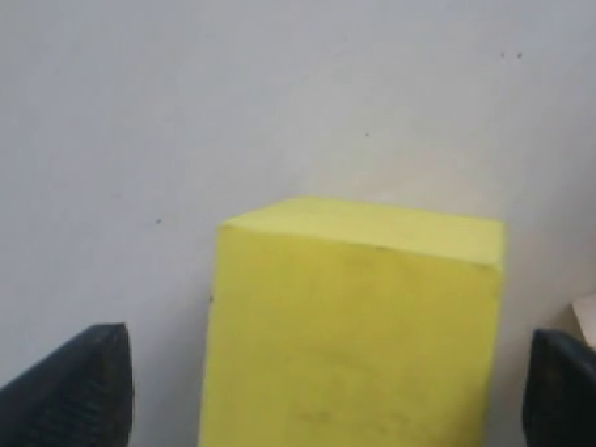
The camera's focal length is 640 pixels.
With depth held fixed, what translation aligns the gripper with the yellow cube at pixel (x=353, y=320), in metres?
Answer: 0.003 to the right, 0.007 up
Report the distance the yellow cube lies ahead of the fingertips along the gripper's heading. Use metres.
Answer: 0.008
